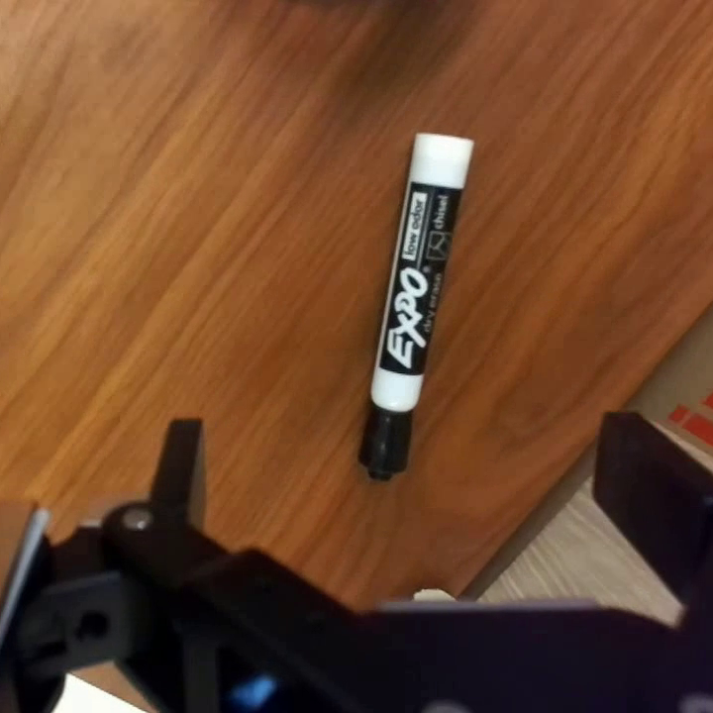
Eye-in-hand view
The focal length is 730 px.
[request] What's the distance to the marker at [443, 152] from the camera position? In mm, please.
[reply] I'd estimate 229 mm.
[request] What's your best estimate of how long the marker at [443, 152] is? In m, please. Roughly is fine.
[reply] It comes to about 0.12 m.
